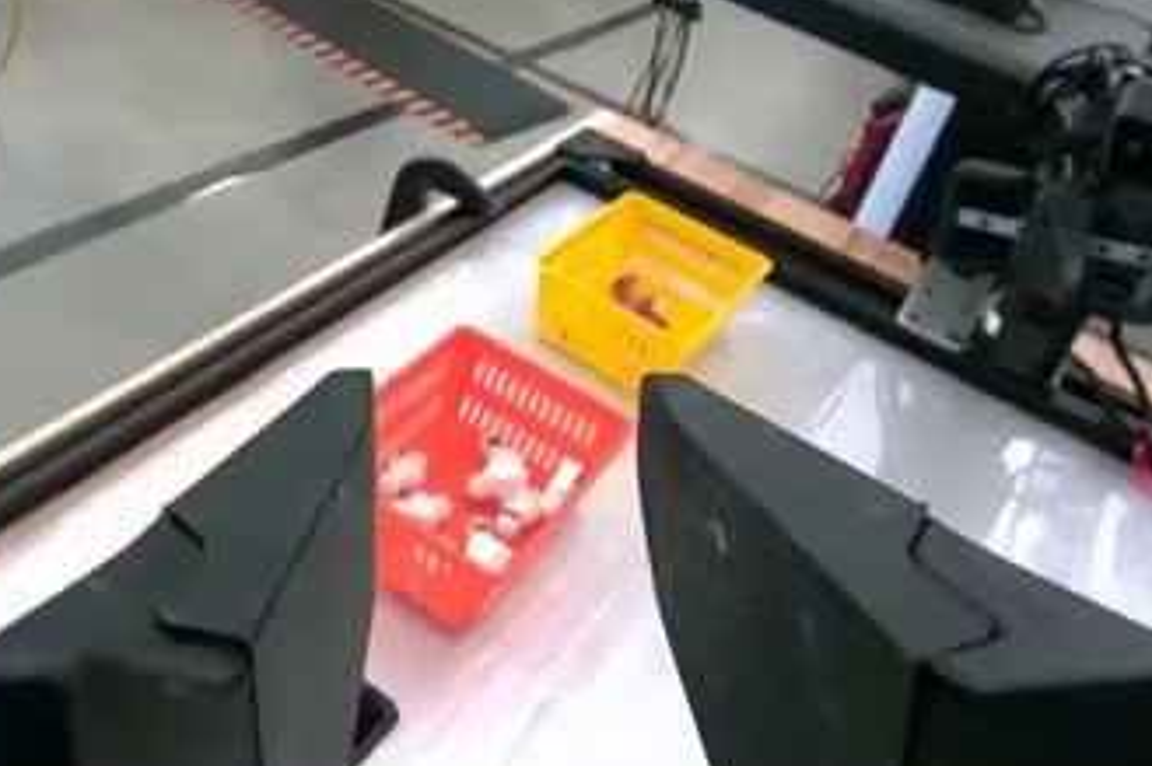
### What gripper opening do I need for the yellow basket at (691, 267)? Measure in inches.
4.6 inches

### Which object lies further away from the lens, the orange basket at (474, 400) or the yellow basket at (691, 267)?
the yellow basket

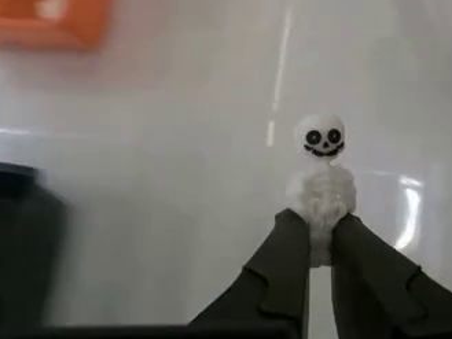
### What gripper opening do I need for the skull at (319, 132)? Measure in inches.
0.4 inches

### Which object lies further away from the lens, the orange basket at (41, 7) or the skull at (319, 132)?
the orange basket

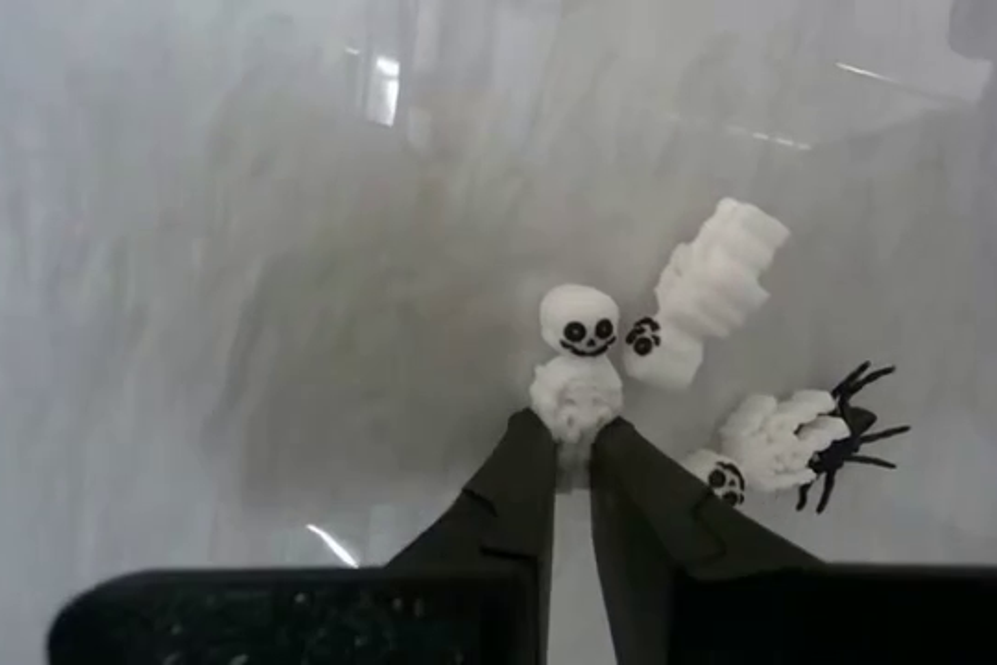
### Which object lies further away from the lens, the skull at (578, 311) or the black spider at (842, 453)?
the black spider

